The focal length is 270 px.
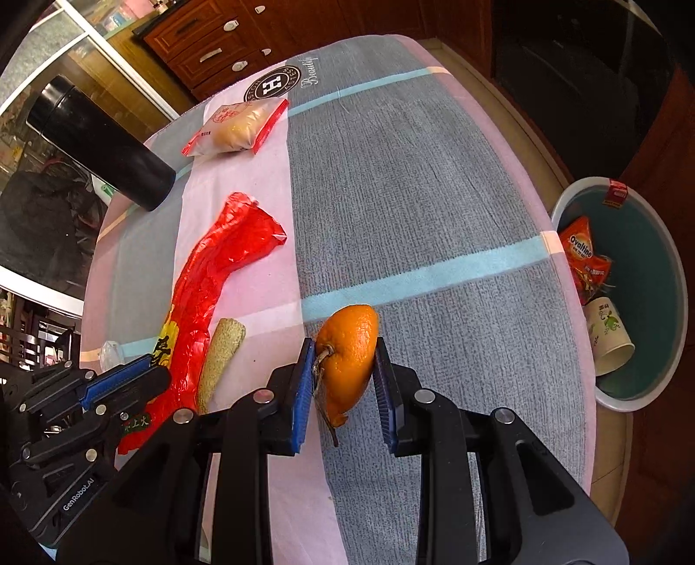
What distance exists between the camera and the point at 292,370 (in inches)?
3.76

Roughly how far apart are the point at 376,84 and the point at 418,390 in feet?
0.878

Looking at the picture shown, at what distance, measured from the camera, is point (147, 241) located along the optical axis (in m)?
0.251

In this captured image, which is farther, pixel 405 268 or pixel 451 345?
pixel 405 268

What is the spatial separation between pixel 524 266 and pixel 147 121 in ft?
4.183

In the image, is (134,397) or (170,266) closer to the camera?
(134,397)

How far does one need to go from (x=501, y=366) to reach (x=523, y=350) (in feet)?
0.052

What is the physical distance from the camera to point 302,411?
0.261 ft

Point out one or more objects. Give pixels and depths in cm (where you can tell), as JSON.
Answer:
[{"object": "corn cob", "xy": [222, 361], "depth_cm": 16.2}, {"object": "paper cup", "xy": [608, 343]}, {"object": "teal waste bin", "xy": [652, 261]}, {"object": "orange snack packet", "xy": [584, 257]}, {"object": "striped tablecloth", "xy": [435, 183], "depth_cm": 16.2}]

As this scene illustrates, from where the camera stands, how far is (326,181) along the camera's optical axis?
0.191m

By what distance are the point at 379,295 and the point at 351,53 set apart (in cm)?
31.7

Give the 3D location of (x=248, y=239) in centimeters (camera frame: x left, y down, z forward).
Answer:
(6.3, -2.7, 16.8)

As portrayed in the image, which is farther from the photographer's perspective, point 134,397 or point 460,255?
point 460,255

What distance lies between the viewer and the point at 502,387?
0.115 metres

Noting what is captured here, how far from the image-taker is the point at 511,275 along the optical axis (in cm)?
13.2

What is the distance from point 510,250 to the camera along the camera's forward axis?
0.136 meters

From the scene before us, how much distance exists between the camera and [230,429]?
0.204ft

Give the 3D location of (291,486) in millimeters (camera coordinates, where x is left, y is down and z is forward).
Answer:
(33, 130, 129)
